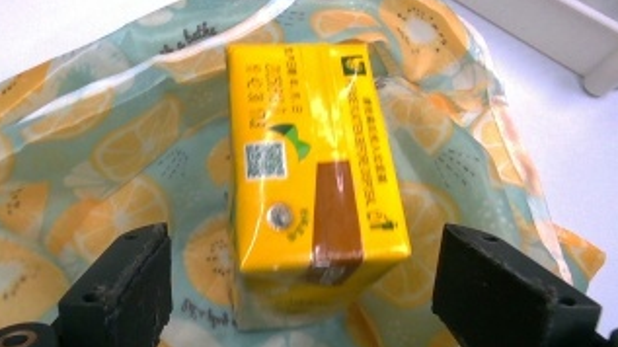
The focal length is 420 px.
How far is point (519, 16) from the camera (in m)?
0.250
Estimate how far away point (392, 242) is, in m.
0.097
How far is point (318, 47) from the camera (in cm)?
11.5
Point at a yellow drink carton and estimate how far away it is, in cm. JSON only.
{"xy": [312, 156], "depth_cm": 10.3}
